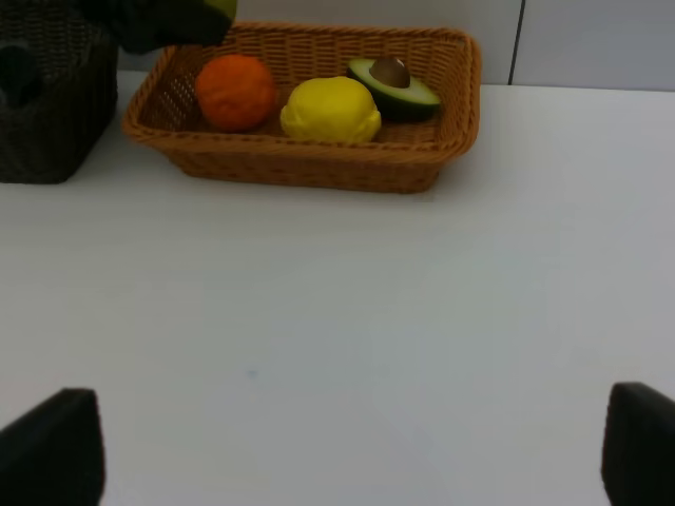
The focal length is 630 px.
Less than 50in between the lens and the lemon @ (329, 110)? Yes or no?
Yes
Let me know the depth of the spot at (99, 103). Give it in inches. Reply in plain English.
Seen from the camera, the spot at (99, 103) lies at a depth of 23.7in.
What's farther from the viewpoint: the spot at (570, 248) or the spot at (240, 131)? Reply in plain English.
Comparing the spot at (570, 248) with the spot at (240, 131), the object at greater depth is the spot at (240, 131).
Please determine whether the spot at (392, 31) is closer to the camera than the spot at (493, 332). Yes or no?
No
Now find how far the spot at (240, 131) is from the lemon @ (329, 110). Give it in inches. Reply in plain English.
The real-world distance between the lemon @ (329, 110) and the spot at (240, 131) is approximately 4.1in.
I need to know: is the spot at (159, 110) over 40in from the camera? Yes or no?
No
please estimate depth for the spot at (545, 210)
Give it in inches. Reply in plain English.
From where the picture was taken, the spot at (545, 210) is about 20.9in away.
